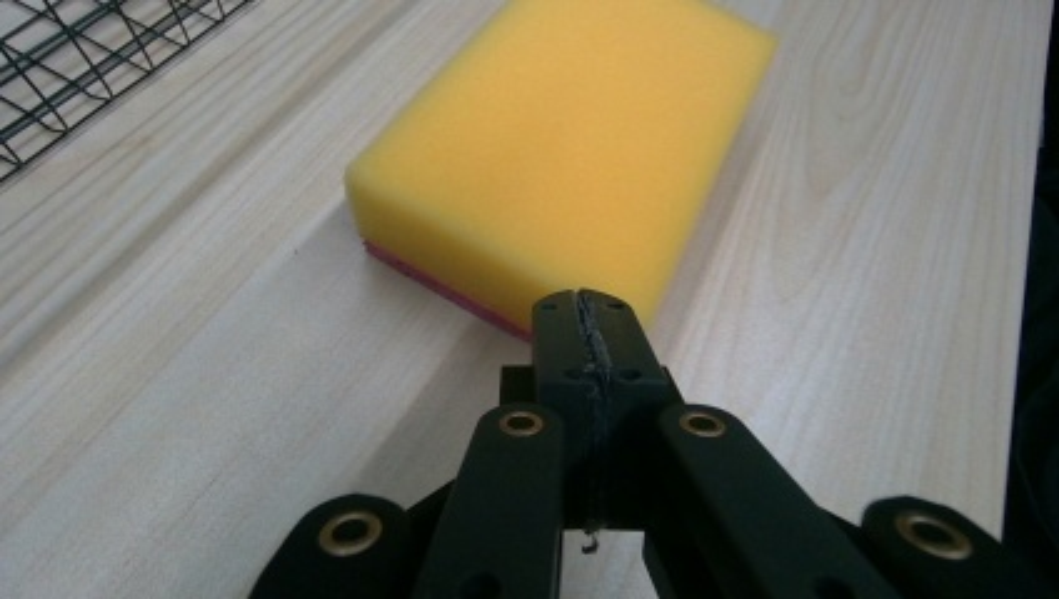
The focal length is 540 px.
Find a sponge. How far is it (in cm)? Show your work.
Pixel: (528, 185)
Edges: (431, 85), (701, 208)
Size in pixels = sqrt((701 - 431)^2 + (208 - 85)^2) = 297 px
Real size ≈ 7.1 cm
Distance from the camera = focal length * real size / size in pixels = 540 * 7.1 / 297 = 12.9 cm
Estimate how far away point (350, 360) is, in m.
0.127
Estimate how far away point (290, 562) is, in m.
0.051
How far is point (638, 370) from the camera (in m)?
0.078
